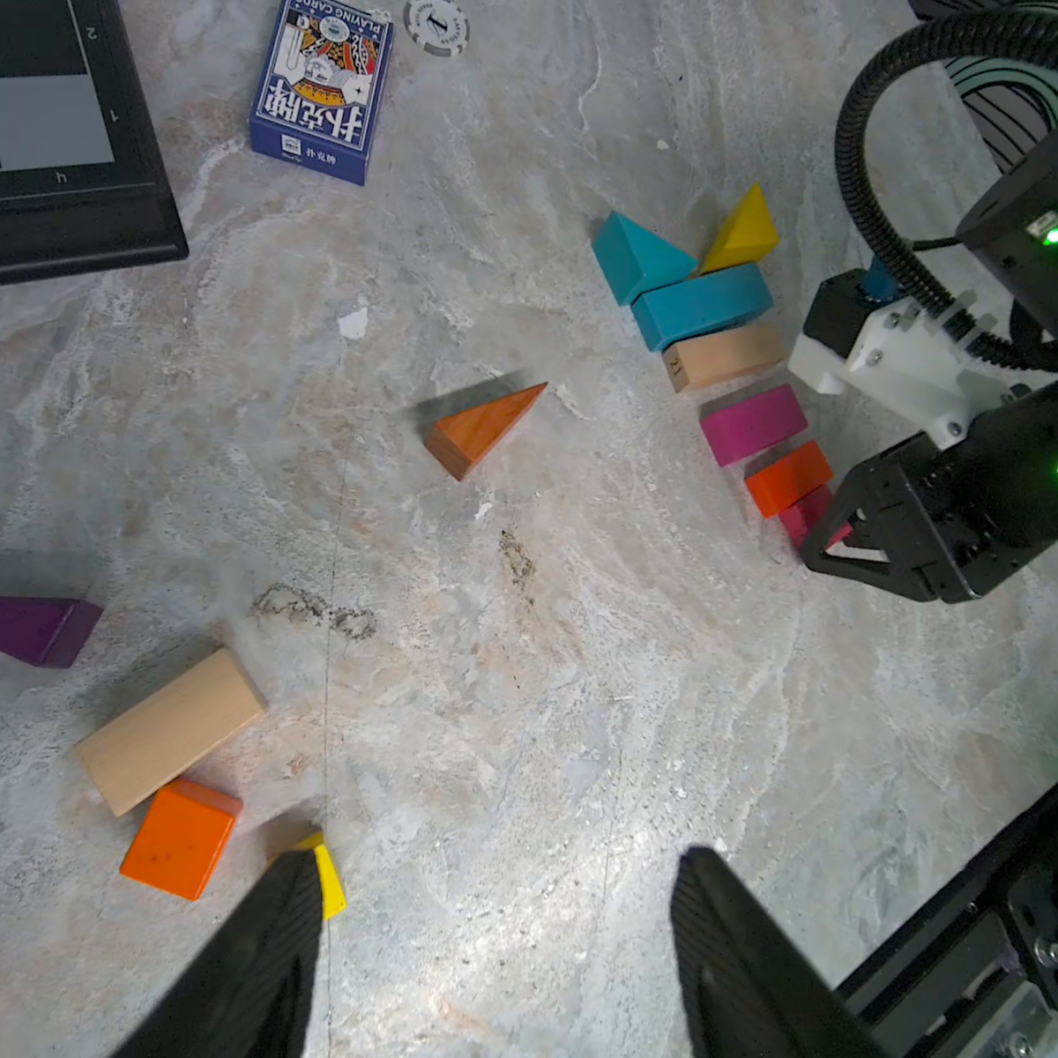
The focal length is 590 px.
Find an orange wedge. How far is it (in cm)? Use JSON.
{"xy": [482, 425], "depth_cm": 27.9}
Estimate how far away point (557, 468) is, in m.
0.318
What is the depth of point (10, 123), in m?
0.238
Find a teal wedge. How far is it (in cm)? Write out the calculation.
Position in the image: (637, 256)
Opposite edges: (593, 241), (665, 286)
Size in pixels = sqrt((665 - 593)^2 + (286 - 241)^2) = 85 px
Real size ≈ 4.8 cm
Depth = focal length * real size / size in pixels = 590 * 4.8 / 85 = 33.3 cm
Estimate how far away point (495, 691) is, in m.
0.285
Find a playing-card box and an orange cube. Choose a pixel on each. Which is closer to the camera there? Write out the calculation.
Playing-card box: at (322, 85), depth ≈ 30.3 cm
Orange cube: at (182, 837), depth ≈ 21.4 cm
Comparison: 21.4 < 30.3
Answer: orange cube
